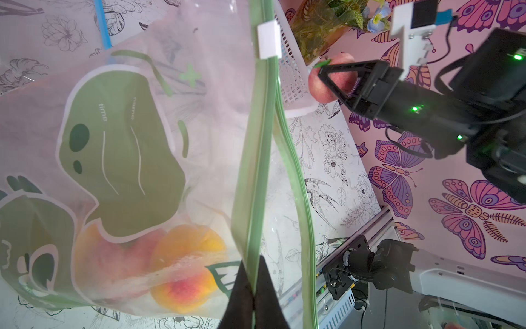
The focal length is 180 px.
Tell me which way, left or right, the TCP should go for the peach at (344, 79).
Right

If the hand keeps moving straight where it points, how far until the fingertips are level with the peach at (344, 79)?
Roughly 0.235 meters

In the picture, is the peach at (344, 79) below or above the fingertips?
Above

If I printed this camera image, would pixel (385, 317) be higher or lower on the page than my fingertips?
Lower

